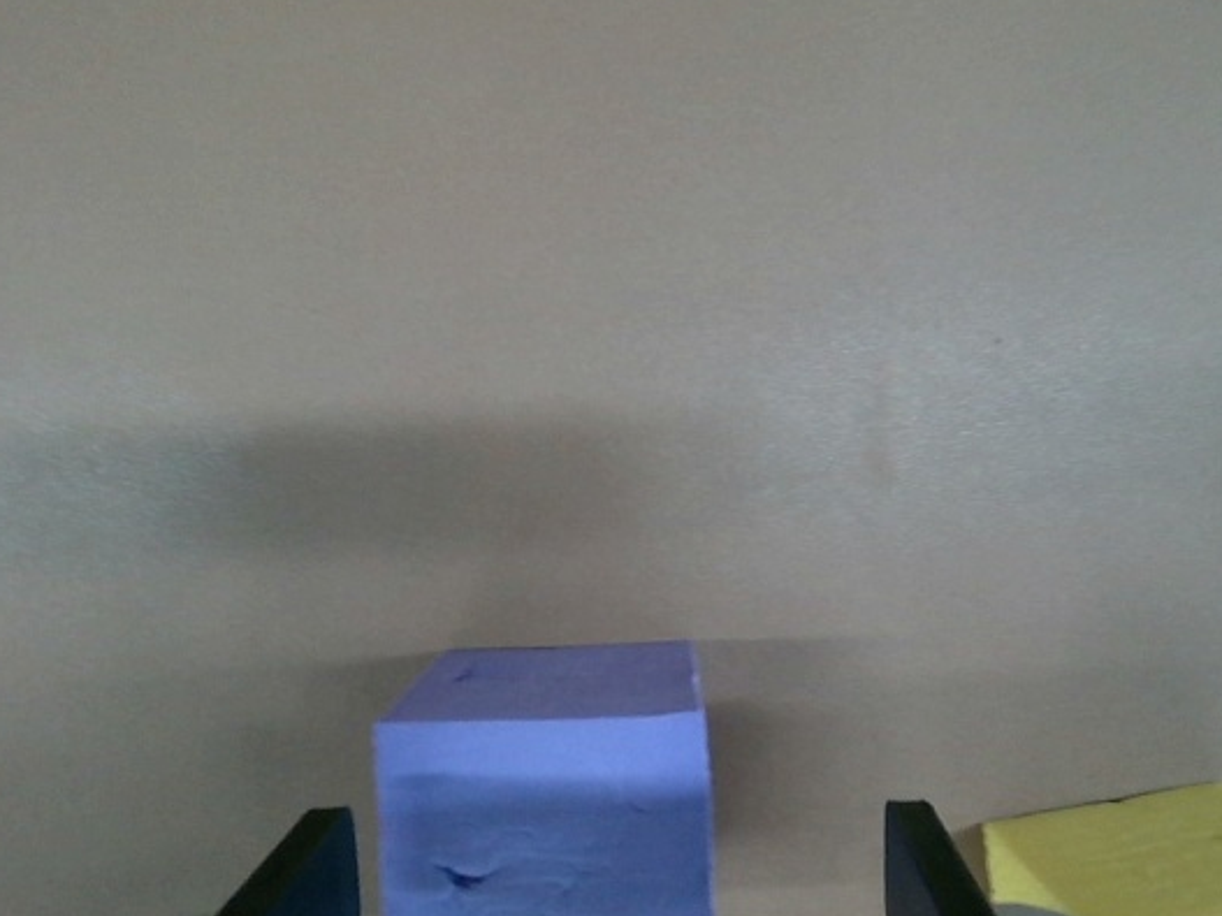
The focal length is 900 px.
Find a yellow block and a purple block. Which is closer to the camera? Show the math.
Yellow block: pixel (1181, 873), depth ≈ 19.0 cm
Purple block: pixel (543, 773), depth ≈ 15.6 cm
Compare the depths: 15.6 < 19.0
Closer: purple block
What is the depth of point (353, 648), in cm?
21.4
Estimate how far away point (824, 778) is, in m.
0.220
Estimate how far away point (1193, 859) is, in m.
0.194
